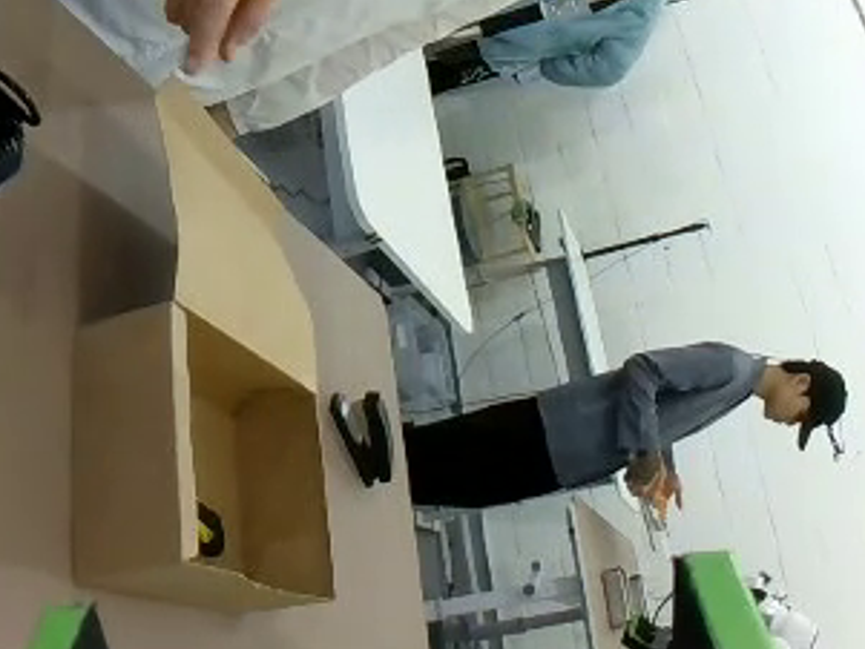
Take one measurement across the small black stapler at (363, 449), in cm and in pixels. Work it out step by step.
Real size ≈ 10.7 cm
Edge pixels: (355, 397), (370, 487)
Size in pixels = √((370 - 355)² + (487 - 397)²) = 91 px
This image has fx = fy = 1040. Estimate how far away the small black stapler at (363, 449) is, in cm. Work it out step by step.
Depth = focal length × real size / size in pixels = 1040 × 10.7 / 91 = 122.3 cm
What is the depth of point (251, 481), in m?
0.886
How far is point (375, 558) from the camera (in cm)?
117.8
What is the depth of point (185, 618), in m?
0.762
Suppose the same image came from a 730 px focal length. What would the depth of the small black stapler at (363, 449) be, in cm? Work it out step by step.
Depth = focal length × real size / size in pixels = 730 × 10.7 / 91 = 85.8 cm
